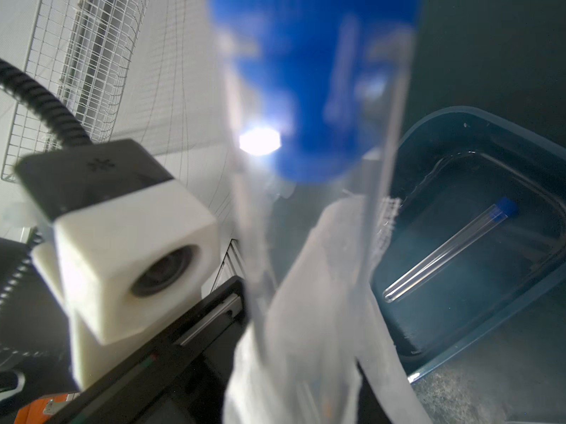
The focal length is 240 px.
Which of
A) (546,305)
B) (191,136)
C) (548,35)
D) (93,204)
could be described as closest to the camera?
(93,204)

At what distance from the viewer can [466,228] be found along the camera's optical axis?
0.228 meters

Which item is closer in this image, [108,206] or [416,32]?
[108,206]

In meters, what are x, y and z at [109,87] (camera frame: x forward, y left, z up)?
(0.466, 0.317, 0.214)

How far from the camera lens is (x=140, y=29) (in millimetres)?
460

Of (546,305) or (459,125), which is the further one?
(459,125)

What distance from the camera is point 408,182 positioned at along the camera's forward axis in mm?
271

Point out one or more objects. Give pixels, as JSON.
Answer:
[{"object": "white gauze cloth", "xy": [306, 331]}]

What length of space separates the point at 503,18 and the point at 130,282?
40.9 cm

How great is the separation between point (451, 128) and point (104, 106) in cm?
56.8

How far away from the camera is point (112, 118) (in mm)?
485

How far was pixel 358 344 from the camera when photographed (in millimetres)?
85

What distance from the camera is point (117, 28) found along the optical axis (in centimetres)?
43.7

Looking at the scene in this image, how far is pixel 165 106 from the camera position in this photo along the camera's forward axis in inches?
20.62

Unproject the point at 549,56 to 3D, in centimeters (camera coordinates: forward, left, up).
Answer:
(20.5, -26.0, 14.2)

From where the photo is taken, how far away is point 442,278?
0.235 metres

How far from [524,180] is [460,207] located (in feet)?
0.179
